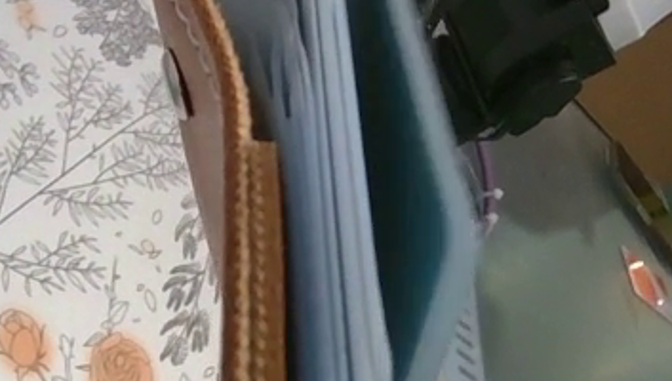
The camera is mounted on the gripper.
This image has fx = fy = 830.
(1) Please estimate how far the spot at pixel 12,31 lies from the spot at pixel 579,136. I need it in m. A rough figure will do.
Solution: 0.65 metres
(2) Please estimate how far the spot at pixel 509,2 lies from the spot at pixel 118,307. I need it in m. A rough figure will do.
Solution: 0.25 metres
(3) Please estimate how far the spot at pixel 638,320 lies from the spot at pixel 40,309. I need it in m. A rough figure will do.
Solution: 0.58 metres
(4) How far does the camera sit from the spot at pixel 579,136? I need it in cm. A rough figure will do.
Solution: 85 centimetres
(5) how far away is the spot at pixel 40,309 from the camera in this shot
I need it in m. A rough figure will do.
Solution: 0.27 metres
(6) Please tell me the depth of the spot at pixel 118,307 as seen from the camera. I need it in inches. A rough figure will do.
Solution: 12 inches
